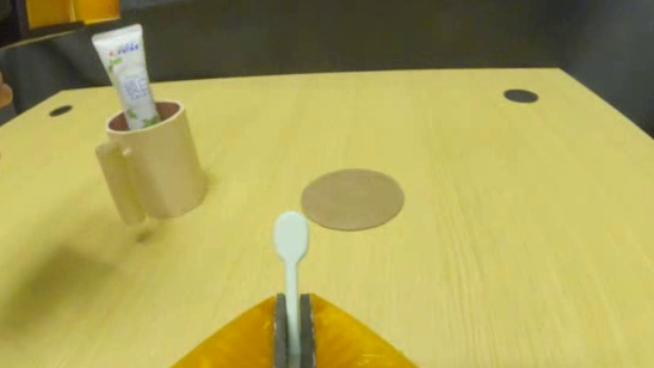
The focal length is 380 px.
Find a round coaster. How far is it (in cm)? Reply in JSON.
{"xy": [353, 197], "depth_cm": 34.9}
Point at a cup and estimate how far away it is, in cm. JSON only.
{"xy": [147, 158], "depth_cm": 30.9}
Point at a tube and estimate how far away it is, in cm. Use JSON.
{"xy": [121, 44], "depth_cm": 26.2}
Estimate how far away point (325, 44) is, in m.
0.67
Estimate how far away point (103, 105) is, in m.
0.70
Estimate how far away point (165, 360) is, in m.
0.20
